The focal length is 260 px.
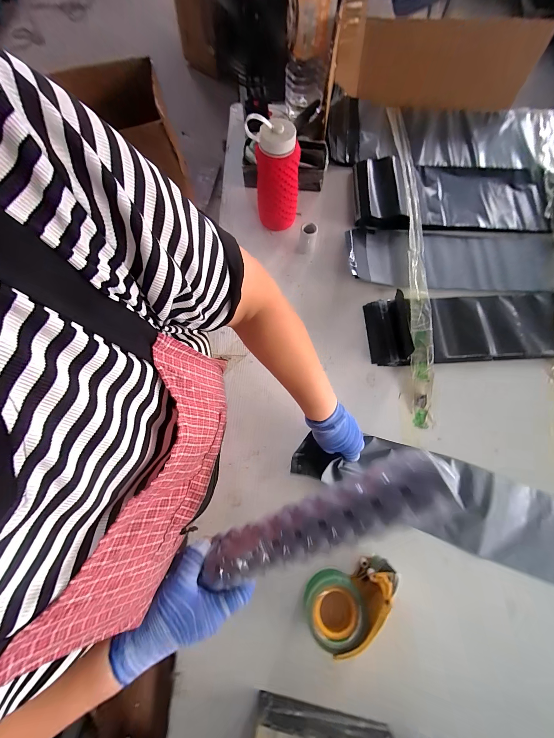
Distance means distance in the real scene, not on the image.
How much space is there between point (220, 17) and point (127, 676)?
1.16 meters

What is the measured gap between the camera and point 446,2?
3.485ft

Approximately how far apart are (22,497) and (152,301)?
0.481 feet

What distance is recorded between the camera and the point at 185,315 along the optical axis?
0.798 feet

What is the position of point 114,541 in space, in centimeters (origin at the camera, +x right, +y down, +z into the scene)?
(-12.6, 13.4, 19.9)

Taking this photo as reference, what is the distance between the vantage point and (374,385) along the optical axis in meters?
0.57

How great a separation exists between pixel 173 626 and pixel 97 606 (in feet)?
0.46

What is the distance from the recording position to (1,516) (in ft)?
0.45

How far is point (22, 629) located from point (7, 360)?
0.17 meters

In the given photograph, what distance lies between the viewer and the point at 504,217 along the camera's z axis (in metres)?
0.65

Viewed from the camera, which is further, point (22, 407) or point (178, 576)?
point (178, 576)

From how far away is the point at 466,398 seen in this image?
1.849 ft

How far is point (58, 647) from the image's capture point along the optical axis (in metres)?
0.18

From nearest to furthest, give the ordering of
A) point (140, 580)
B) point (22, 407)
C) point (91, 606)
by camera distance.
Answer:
point (22, 407) → point (91, 606) → point (140, 580)

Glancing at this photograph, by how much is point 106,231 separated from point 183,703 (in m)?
0.68

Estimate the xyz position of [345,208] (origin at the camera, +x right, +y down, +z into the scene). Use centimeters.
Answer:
(18.9, -44.4, 70.7)

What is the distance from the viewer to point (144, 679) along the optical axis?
0.74 m

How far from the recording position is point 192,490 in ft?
0.89

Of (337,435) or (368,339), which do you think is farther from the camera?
(368,339)

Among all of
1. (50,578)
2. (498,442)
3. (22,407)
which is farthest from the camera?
(498,442)

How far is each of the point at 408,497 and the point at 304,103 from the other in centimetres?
101.8

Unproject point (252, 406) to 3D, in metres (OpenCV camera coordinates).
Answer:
(-0.053, 0.082, 0.562)

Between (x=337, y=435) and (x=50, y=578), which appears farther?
(x=337, y=435)
